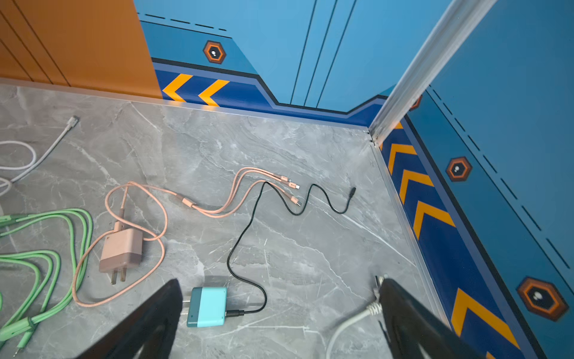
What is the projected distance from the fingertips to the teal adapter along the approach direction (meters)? 0.102
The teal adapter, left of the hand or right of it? left
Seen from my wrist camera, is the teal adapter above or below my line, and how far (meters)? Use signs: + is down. 0.163
